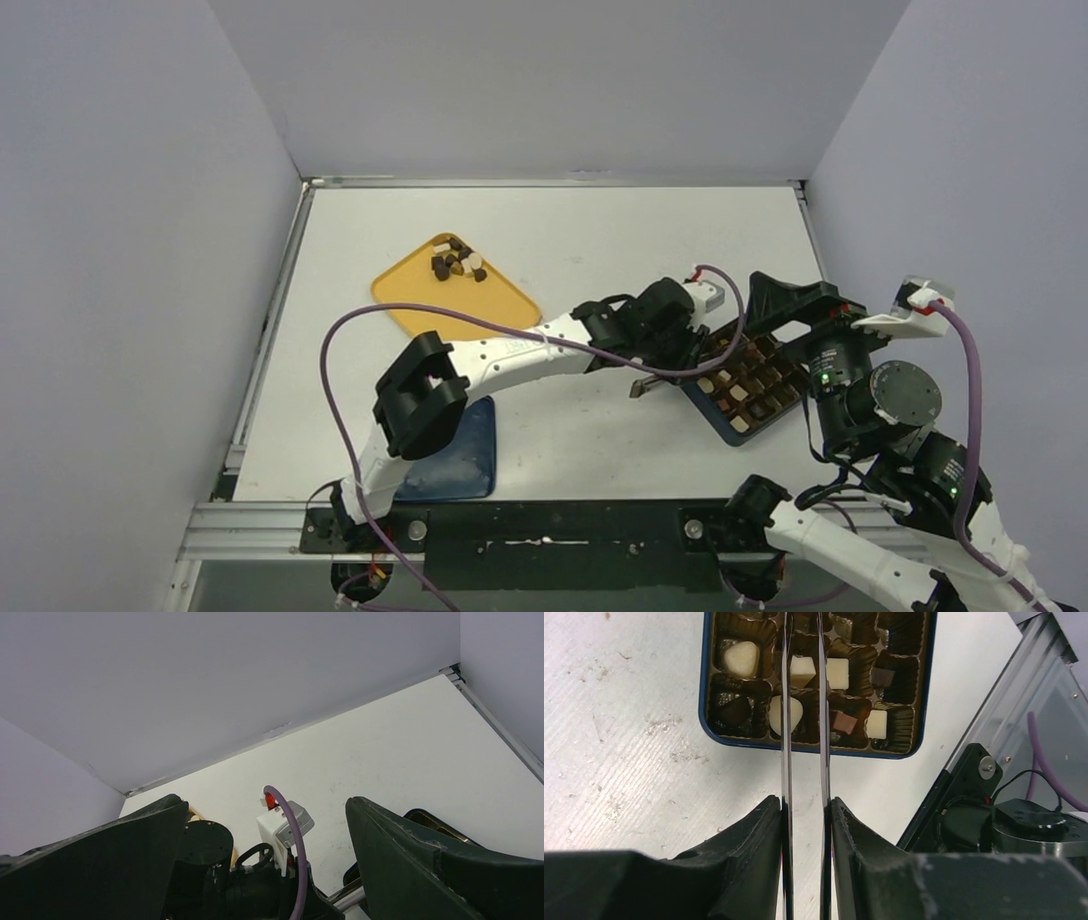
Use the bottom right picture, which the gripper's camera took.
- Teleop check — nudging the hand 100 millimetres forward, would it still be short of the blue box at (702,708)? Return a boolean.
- False
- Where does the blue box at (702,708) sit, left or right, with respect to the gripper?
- Left, I think.
